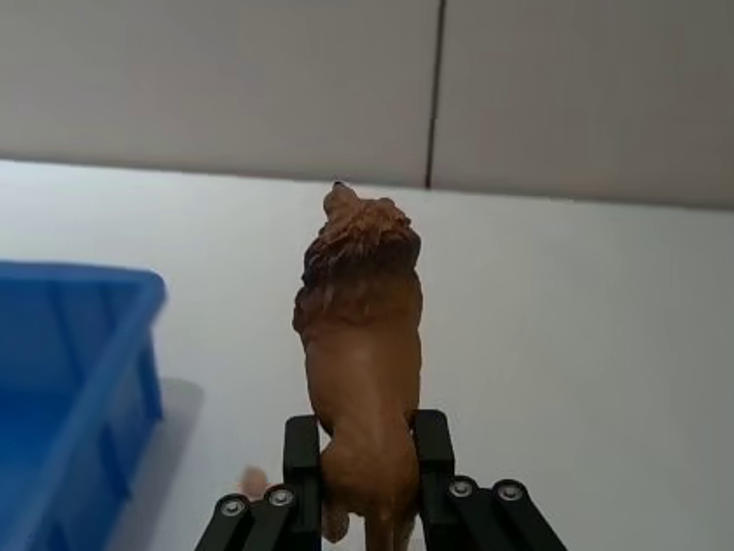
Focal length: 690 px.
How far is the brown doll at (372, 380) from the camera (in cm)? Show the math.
Physical size ≈ 2.8 cm
Opposite edges: (306, 380), (420, 380)
Apparent size = 420 - 306 = 114 px
Distance from the camera = focal length × physical size / apparent size = 690 × 2.8 / 114 = 16.9 cm
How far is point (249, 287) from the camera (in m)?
0.43
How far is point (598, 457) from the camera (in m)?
0.32
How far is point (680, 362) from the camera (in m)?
0.38
